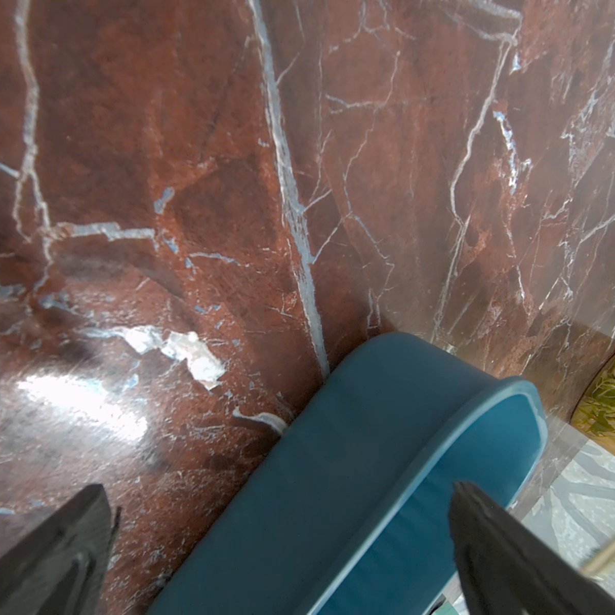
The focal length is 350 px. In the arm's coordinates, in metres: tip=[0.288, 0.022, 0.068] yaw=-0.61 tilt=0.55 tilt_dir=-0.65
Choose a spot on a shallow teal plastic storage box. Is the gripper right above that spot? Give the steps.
Shallow teal plastic storage box: pixel (343, 565)
Where the gripper would land: (202, 379)
Gap right in the picture ≈ 0.024 m
Gap up in the picture ≈ -0.045 m
Picture right, in the arm's axes = (cos(yaw), sin(yaw)) = (cos(-0.61), sin(-0.61)) = (0.820, -0.573)
Picture up, in the arm's axes = (-sin(yaw), cos(yaw)) = (0.573, 0.820)
Move = gap right × picture right + gap up × picture up = 0.024 × (0.820, -0.573) + (-0.045) × (0.573, 0.820) = (-0.006, -0.051) m
Goal = tip + move = (0.288, 0.022) + (-0.006, -0.051) = (0.282, -0.029) m
Length of the move = √((-0.006)² + (-0.051)²) = 0.051 m
Lined up (within 0.02 m)? 0.051 ≥ 0.02, so no
